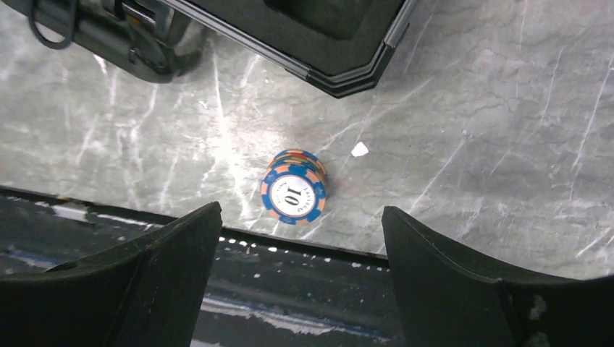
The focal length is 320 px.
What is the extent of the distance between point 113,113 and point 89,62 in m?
0.035

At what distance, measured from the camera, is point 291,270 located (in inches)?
9.26

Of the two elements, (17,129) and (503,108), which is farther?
(17,129)

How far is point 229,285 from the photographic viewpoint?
25.2 cm

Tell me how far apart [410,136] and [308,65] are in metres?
0.083

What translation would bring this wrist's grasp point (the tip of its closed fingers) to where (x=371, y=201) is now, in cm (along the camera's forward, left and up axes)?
(5.3, -4.4, 0.0)

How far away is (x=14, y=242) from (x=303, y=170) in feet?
0.961

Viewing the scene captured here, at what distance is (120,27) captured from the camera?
17.5cm

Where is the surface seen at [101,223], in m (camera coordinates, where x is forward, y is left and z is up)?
(0.256, 0.173, -0.042)

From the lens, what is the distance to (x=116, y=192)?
9.54 inches

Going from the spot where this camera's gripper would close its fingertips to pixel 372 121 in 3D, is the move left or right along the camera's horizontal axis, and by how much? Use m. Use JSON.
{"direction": "right", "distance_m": 0.041}

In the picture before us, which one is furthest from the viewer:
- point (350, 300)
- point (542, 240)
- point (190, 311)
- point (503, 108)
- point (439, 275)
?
point (350, 300)

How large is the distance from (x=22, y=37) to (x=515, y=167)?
1.058 ft

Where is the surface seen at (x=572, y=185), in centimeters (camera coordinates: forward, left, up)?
(17.4, -14.6, -0.8)

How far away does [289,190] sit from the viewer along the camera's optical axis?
18.8 centimetres

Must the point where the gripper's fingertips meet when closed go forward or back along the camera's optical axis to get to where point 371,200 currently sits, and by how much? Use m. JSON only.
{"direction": "forward", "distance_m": 0.053}

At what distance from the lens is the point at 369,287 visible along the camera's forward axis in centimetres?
22.7

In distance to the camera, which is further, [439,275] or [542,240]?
[542,240]

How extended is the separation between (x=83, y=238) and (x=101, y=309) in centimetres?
25.3

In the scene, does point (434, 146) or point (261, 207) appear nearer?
point (434, 146)

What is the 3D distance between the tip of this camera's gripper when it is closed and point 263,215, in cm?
8.0

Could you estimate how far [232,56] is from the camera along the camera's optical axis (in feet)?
0.607

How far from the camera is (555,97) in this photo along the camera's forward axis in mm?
160

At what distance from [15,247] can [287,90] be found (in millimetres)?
302

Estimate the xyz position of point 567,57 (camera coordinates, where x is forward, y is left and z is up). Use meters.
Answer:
(0.153, -0.125, 0.056)

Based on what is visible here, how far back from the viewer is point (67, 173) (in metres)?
0.245

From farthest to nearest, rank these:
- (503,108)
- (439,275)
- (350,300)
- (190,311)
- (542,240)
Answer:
1. (350,300)
2. (542,240)
3. (503,108)
4. (190,311)
5. (439,275)
